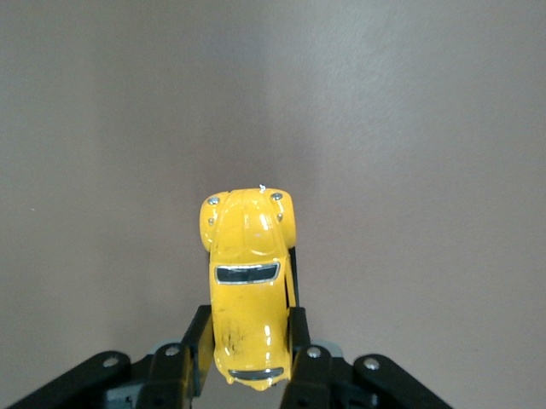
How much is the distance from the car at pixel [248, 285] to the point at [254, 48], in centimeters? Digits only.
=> 15.1
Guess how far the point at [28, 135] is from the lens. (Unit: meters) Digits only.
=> 0.222
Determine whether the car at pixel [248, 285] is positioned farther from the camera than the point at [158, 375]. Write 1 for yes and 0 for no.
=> 1
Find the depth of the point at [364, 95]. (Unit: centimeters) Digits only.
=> 20.9
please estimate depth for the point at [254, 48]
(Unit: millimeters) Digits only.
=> 211
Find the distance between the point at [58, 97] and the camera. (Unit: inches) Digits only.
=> 8.6
